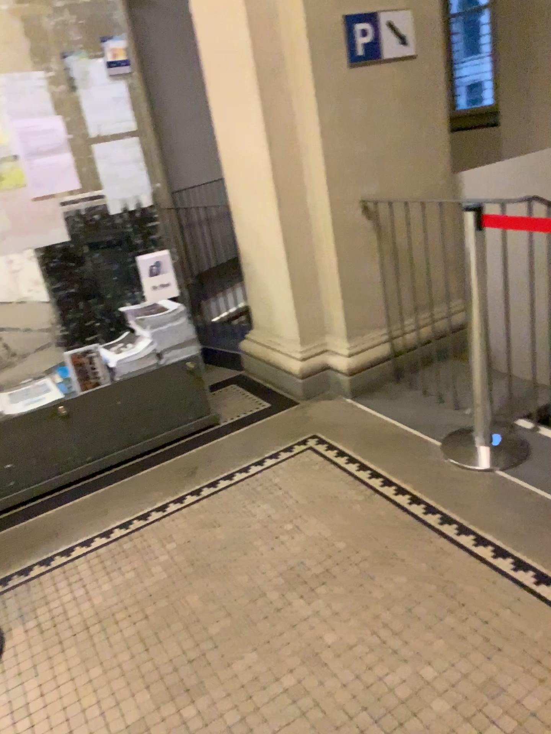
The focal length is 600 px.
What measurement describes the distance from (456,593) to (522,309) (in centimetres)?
257

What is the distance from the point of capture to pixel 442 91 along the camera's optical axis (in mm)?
3230

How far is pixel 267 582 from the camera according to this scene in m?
2.02

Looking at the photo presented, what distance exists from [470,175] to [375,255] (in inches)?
42.7

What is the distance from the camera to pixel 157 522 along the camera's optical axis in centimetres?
247

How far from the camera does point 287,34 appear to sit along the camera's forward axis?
276 centimetres

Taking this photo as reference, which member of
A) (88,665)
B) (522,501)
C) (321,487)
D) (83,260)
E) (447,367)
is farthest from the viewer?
(447,367)

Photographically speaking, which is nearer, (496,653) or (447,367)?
(496,653)

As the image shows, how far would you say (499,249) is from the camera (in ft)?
12.8

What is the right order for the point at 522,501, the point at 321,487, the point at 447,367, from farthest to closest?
the point at 447,367 → the point at 321,487 → the point at 522,501

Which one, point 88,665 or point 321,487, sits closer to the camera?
point 88,665

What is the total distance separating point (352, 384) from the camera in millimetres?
3295

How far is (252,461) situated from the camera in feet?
9.13

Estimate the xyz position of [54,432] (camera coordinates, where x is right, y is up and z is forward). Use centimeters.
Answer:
(-103, -35, 283)

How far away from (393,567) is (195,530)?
0.80m

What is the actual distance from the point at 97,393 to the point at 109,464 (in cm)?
36

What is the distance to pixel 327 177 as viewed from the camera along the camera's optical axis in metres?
2.97

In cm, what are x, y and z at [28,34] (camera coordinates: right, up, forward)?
(-98, 130, 242)

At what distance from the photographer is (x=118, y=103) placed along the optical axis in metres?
2.61

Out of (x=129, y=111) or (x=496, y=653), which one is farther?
(x=129, y=111)

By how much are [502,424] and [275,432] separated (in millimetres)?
1058

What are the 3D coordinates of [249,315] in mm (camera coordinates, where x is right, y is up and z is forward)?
(-151, 268, 3711)

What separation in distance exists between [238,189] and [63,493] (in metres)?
1.77
